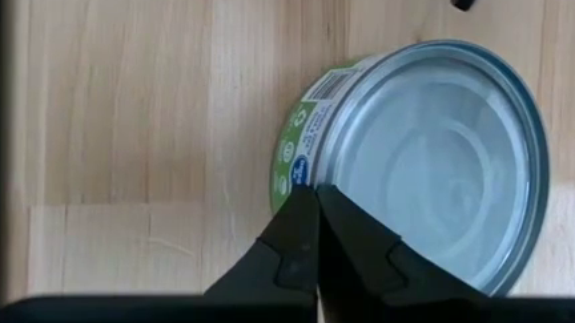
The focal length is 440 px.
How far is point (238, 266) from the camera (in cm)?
6.5
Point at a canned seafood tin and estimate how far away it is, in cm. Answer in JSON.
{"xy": [413, 129], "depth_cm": 12.4}
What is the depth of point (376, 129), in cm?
11.9
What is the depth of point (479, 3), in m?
0.162
